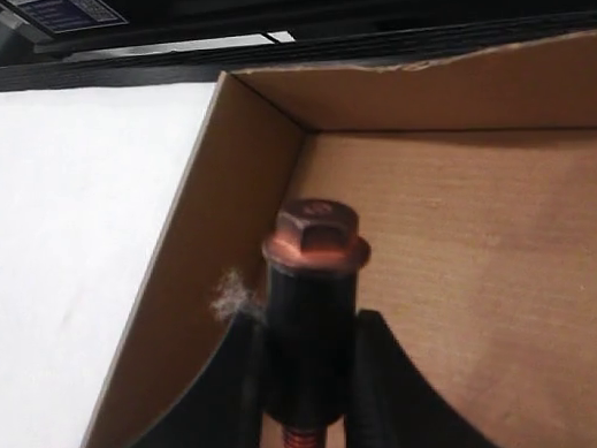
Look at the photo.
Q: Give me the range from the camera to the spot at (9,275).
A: 35.4 centimeters
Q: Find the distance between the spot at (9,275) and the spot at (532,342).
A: 31.2 centimeters
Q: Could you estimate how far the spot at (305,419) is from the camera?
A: 11.3 centimeters
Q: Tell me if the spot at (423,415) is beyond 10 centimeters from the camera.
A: No
